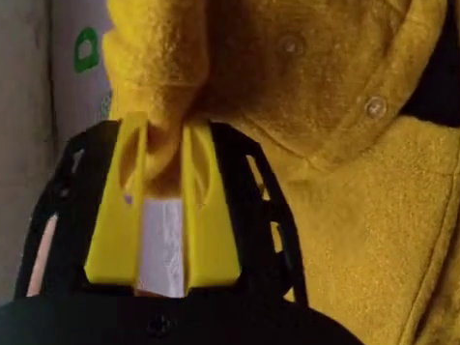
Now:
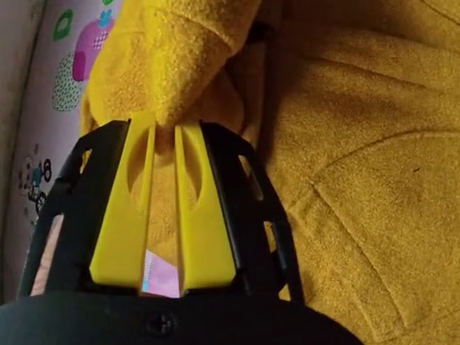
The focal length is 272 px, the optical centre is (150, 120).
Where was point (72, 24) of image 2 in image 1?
[99, 47]
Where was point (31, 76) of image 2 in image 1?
[58, 121]
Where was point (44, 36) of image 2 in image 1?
[61, 65]
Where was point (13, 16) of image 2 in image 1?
[14, 50]
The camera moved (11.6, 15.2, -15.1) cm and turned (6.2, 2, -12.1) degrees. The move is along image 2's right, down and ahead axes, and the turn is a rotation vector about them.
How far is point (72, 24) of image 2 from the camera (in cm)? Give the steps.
Same point in image 1: (99, 47)
Lens distortion: too large to triangulate
Estimated depth ~ 67.3 cm
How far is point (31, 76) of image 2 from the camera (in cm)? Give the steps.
Same point in image 1: (58, 121)
Lens distortion: too large to triangulate
Estimated depth ~ 77.5 cm
